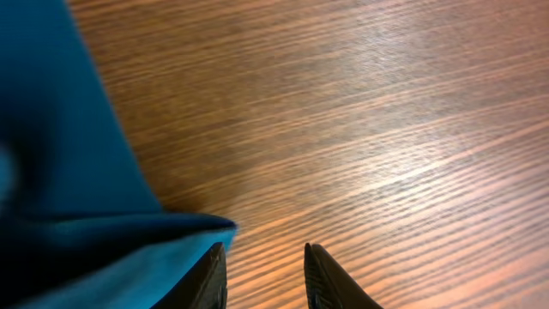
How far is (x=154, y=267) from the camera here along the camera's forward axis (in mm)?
143

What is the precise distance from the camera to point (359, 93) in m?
0.147

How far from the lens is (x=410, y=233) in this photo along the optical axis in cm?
18.0

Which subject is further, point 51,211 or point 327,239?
point 327,239

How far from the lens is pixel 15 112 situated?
11.3cm

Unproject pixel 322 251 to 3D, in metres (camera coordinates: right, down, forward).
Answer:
(0.015, 0.029, 0.083)

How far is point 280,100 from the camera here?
0.454 feet

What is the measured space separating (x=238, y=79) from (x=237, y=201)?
0.203 feet

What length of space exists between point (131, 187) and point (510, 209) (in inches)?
9.74

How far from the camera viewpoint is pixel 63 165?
0.122 metres

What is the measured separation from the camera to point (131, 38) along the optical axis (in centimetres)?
11.7

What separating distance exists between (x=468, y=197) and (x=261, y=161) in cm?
14.5

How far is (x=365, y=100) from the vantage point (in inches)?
5.85

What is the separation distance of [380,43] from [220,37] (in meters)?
0.081

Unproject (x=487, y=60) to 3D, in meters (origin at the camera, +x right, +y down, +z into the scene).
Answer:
(0.125, -0.054, 0.160)

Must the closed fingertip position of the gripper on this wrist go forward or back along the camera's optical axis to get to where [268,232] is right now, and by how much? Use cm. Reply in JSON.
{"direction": "forward", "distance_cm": 6.1}

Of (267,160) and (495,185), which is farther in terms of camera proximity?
(495,185)

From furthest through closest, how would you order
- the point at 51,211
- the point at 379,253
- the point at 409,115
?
the point at 379,253 > the point at 409,115 > the point at 51,211

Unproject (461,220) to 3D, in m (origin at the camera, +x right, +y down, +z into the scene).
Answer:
(0.129, 0.045, 0.188)

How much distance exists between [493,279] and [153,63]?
276mm

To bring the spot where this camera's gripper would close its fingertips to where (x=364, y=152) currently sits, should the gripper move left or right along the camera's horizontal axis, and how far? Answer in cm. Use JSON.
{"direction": "right", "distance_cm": 5.2}

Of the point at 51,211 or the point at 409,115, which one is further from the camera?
the point at 409,115

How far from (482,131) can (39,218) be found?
24.6 centimetres

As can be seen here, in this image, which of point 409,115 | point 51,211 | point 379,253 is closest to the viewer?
point 51,211

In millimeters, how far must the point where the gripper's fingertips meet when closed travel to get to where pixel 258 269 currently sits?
73

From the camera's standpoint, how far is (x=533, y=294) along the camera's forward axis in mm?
229

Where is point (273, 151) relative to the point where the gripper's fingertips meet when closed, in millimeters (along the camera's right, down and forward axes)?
(1, -36, 49)
